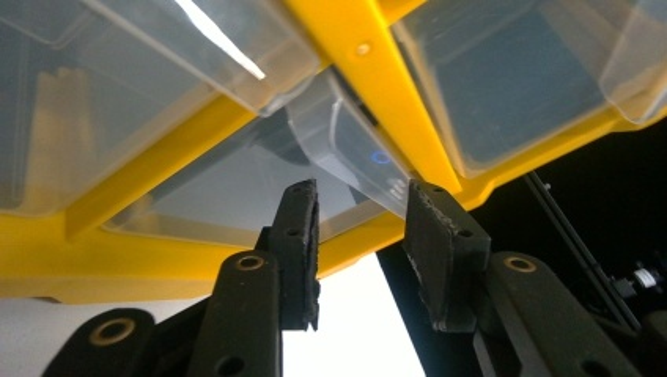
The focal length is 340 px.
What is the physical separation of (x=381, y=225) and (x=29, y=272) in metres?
0.14

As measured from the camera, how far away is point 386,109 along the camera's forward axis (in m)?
0.08

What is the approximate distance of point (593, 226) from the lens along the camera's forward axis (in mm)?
1080

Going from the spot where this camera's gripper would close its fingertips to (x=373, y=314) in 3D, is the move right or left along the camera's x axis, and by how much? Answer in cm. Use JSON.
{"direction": "right", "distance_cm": 2.7}

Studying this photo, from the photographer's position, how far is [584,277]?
0.99 metres

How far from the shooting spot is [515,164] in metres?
0.16

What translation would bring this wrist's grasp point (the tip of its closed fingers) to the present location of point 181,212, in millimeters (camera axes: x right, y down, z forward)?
(-61, 2, 1)

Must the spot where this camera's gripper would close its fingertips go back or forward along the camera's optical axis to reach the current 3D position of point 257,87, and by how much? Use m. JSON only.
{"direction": "back", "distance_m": 0.055}

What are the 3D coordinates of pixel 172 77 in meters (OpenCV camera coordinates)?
(-0.030, -0.021, 0.064)

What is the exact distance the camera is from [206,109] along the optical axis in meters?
0.07

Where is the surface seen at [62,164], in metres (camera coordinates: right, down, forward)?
(-0.061, -0.005, 0.076)

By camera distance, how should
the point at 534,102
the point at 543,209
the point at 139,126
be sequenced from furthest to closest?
the point at 543,209 > the point at 534,102 > the point at 139,126

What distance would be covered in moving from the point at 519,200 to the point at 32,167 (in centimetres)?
122.4

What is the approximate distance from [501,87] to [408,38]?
0.05m

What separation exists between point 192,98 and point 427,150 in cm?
6.2

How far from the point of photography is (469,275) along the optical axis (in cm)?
7.4

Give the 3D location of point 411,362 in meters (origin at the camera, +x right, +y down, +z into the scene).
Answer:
(0.078, 0.171, 0.331)

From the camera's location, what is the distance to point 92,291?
0.10 meters

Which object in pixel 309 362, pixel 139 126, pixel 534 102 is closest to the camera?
pixel 139 126

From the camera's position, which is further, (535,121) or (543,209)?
(543,209)

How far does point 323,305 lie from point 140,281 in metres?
0.15

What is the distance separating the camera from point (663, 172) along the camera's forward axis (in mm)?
1093

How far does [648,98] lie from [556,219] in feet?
3.58

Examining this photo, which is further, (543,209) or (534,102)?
(543,209)

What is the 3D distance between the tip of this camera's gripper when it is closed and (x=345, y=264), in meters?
0.08

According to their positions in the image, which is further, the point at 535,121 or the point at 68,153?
the point at 535,121

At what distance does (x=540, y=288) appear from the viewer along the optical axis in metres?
0.06
